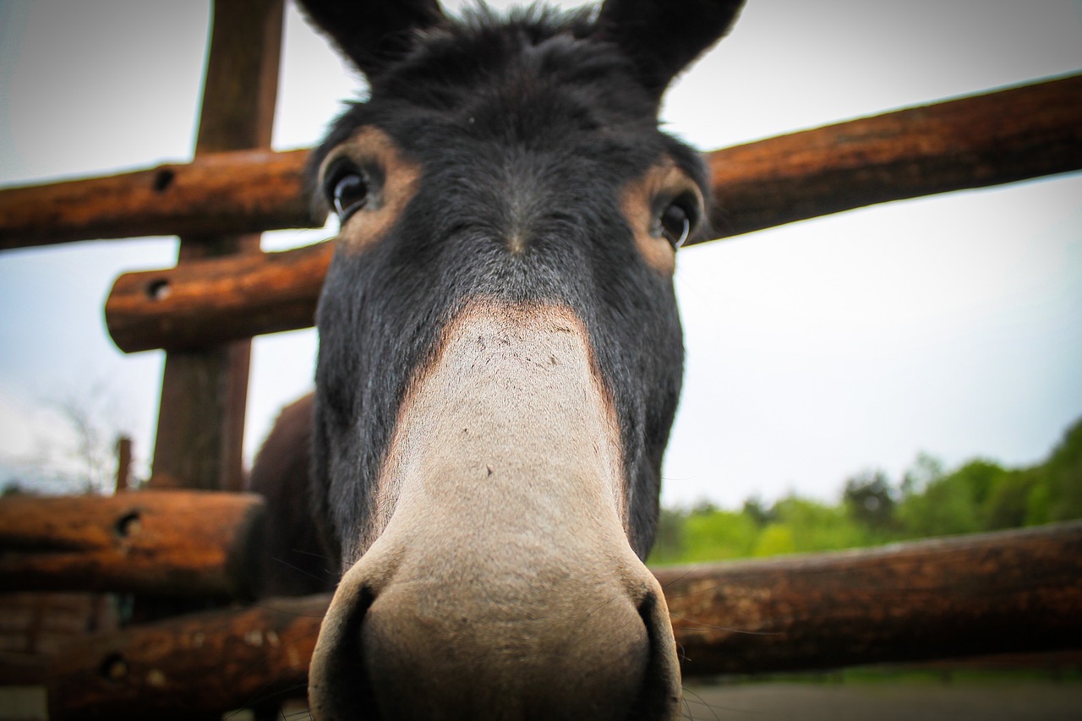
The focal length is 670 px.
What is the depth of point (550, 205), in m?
0.52
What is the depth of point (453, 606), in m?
0.32
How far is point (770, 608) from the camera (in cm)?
66.0
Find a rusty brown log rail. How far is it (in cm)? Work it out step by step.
Pixel: (217, 300)
Edges: (105, 322), (321, 278)
Apparent size = √((321 − 105)² + (322 − 278)²) = 220 px
Actual size ≈ 30.0 cm
Distance from the camera = focal length × actual size / apparent size = 670 × 30.0 / 220 = 91.4 cm
